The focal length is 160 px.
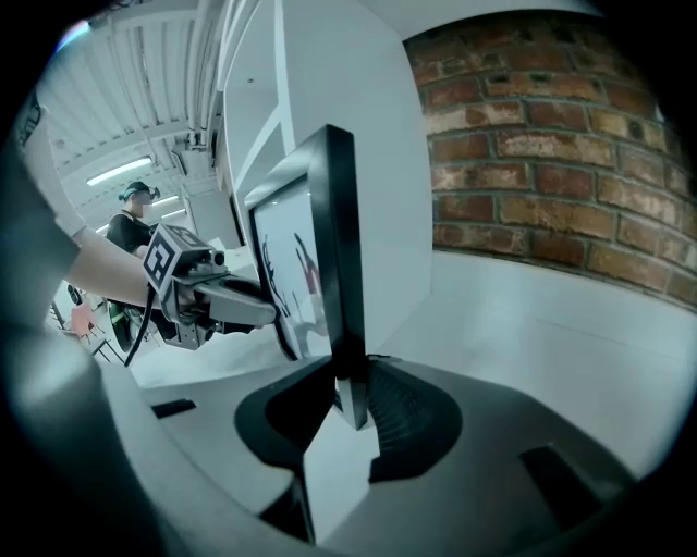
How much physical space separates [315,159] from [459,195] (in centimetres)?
34.5

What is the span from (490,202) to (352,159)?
33.7 centimetres

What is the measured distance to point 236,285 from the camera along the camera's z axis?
0.653 feet

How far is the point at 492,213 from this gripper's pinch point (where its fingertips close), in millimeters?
366

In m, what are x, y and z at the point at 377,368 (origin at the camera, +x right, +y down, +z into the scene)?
(0.017, 0.055, 0.087)

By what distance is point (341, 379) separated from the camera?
102 millimetres

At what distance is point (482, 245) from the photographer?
283 mm

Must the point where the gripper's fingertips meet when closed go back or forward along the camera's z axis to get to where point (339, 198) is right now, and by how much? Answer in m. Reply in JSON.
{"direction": "back", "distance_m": 0.035}

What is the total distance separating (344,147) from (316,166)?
1.7cm

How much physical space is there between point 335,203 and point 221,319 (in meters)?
0.182

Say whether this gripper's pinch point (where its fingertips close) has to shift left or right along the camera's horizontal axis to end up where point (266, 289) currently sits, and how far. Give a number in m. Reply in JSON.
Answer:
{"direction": "left", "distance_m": 0.091}

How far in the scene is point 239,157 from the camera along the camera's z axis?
0.850 ft

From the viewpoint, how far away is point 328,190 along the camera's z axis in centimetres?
6.9

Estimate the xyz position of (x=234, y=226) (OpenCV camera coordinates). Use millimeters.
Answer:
(-1578, -652, 1967)

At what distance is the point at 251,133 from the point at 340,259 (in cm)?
40.9

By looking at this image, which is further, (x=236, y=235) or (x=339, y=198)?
(x=236, y=235)

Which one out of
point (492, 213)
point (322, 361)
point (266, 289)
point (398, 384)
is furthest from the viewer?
point (492, 213)

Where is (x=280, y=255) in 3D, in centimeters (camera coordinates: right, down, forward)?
(-5.7, -1.6, 13.1)

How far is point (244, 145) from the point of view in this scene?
260 millimetres

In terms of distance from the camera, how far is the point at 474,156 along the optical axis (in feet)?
0.757

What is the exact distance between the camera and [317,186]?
0.241 feet

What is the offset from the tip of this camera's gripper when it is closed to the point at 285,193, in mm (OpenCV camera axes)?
(-38, -112, 1)

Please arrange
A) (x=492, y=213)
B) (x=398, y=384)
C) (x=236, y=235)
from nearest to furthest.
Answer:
(x=398, y=384) < (x=492, y=213) < (x=236, y=235)

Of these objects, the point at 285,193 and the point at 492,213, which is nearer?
the point at 285,193

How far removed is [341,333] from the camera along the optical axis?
9.0 centimetres

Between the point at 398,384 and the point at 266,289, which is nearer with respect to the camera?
the point at 398,384

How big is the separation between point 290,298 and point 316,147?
0.118 metres
